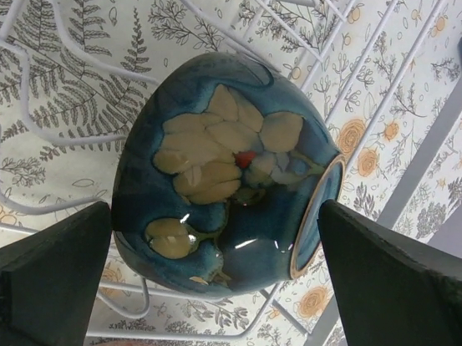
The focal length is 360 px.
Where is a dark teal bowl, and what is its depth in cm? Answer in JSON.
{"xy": [229, 176], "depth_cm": 13.0}
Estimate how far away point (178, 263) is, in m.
0.14
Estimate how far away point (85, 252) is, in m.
0.12
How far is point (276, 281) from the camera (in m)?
0.15
